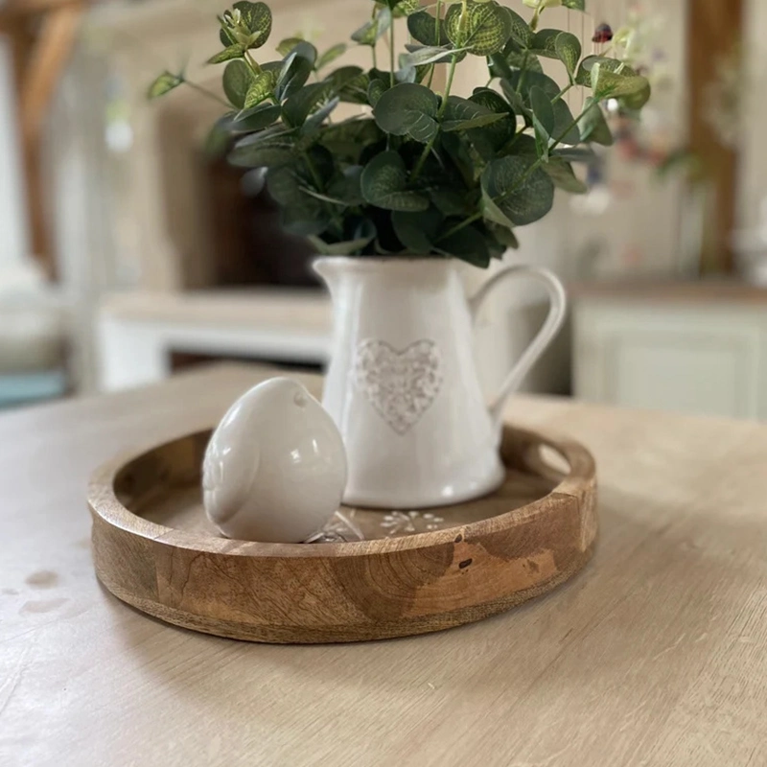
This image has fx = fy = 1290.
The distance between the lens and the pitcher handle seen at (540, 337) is 0.971 m.
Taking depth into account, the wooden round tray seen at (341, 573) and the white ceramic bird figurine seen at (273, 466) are 0.103 m apart.
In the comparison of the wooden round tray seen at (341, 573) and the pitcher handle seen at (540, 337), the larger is the wooden round tray.
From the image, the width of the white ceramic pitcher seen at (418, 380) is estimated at 0.181 m.
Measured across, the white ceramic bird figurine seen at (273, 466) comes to 0.092 m.
